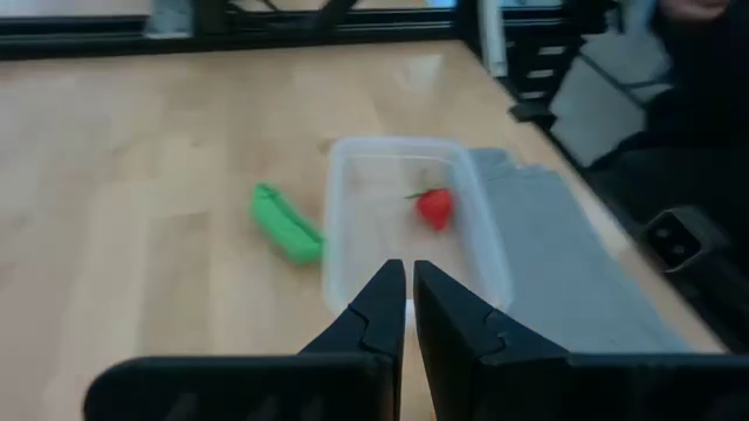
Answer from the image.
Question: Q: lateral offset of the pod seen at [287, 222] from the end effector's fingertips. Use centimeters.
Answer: left: 8.1 centimeters

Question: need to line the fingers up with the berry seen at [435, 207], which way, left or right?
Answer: right

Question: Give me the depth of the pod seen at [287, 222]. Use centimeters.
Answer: 29.5 centimeters

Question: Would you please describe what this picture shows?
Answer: A black robot gripper is above a light wooden table that has a whitish plastic container with a red strawberry inside, a green object beside it, and a grey cloth on the other side.

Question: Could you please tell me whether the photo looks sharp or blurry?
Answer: The photo looks rather soft and blurry.

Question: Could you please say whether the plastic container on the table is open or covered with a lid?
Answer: The container is open, with no lid on it.

